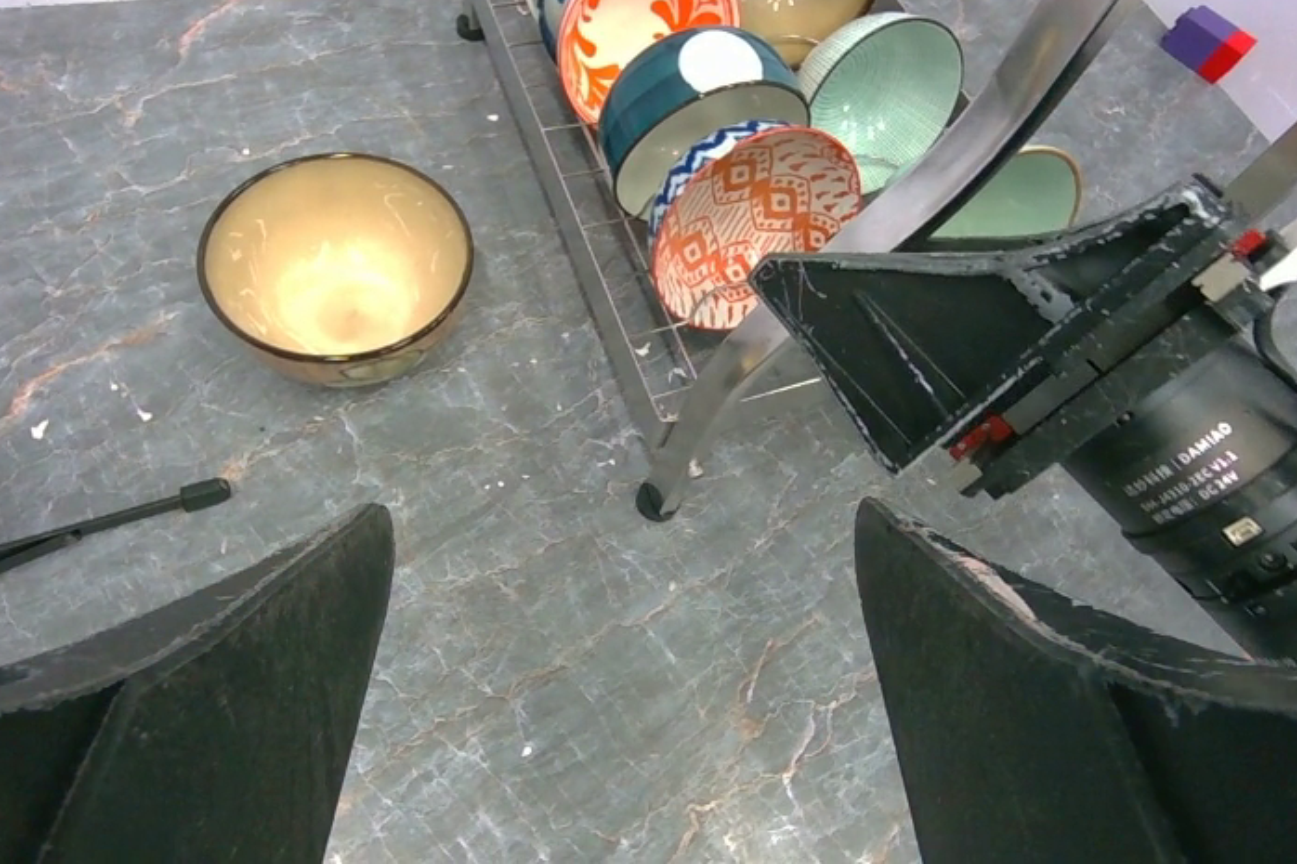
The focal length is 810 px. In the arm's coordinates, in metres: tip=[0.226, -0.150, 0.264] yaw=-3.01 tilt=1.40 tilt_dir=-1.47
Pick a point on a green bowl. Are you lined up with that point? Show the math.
Green bowl: pixel (883, 69)
Spot straight below the gripper: (542, 729)
Offset right in the picture ≈ 0.170 m
Offset up in the picture ≈ 0.334 m
Picture right, in the arm's axes = (cos(yaw), sin(yaw)) = (cos(-3.01), sin(-3.01)) = (-0.991, -0.131)
Picture up, in the arm's axes = (-sin(yaw), cos(yaw)) = (0.131, -0.991)
Move = offset right · picture right + offset up · picture up = 0.170 · (-0.991, -0.131) + 0.334 · (0.131, -0.991) = (-0.125, -0.353) m
New position = tip + move = (0.226, -0.150) + (-0.125, -0.353) = (0.101, -0.503) m
Distance to move = √((-0.125)² + (-0.353)²) = 0.374 m
Lined up (within 0.02 m)? 0.374 ≥ 0.02, so no
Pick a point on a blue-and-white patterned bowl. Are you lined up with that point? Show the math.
Blue-and-white patterned bowl: pixel (708, 78)
Spot straight below the gripper: (542, 729)
Offset right in the picture ≈ 0.059 m
Offset up in the picture ≈ 0.270 m
Picture right, in the arm's axes = (cos(yaw), sin(yaw)) = (cos(-3.01), sin(-3.01)) = (-0.991, -0.131)
Picture up, in the arm's axes = (-sin(yaw), cos(yaw)) = (0.131, -0.991)
Move = offset right · picture right + offset up · picture up = 0.059 · (-0.991, -0.131) + 0.270 · (0.131, -0.991) = (-0.023, -0.275) m
New position = tip + move = (0.226, -0.150) + (-0.023, -0.275) = (0.203, -0.425) m
Distance to move = √((-0.023)² + (-0.275)²) = 0.276 m
Lined up (within 0.02 m)? 0.276 ≥ 0.02, so no
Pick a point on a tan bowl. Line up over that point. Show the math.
Tan bowl: pixel (337, 251)
Spot straight below the gripper: (542, 729)
Offset right in the picture ≈ -0.123 m
Offset up in the picture ≈ 0.241 m
Picture right, in the arm's axes = (cos(yaw), sin(yaw)) = (cos(-3.01), sin(-3.01)) = (-0.991, -0.131)
Picture up, in the arm's axes = (-sin(yaw), cos(yaw)) = (0.131, -0.991)
Move = offset right · picture right + offset up · picture up = -0.123 · (-0.991, -0.131) + 0.241 · (0.131, -0.991) = (0.153, -0.223) m
New position = tip + move = (0.226, -0.150) + (0.153, -0.223) = (0.379, -0.373) m
Distance to move = √(0.153² + (-0.223)²) = 0.270 m
Already lined up (within 0.02 m)? 0.270 ≥ 0.02, so no
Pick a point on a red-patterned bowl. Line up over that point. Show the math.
Red-patterned bowl: pixel (768, 199)
Spot straight below the gripper: (542, 729)
Offset right in the picture ≈ 0.101 m
Offset up in the picture ≈ 0.243 m
Picture right, in the arm's axes = (cos(yaw), sin(yaw)) = (cos(-3.01), sin(-3.01)) = (-0.991, -0.131)
Picture up, in the arm's axes = (-sin(yaw), cos(yaw)) = (0.131, -0.991)
Move = offset right · picture right + offset up · picture up = 0.101 · (-0.991, -0.131) + 0.243 · (0.131, -0.991) = (-0.068, -0.254) m
New position = tip + move = (0.226, -0.150) + (-0.068, -0.254) = (0.158, -0.404) m
Distance to move = √((-0.068)² + (-0.254)²) = 0.263 m
Already lined up (within 0.02 m)? 0.263 ≥ 0.02, so no
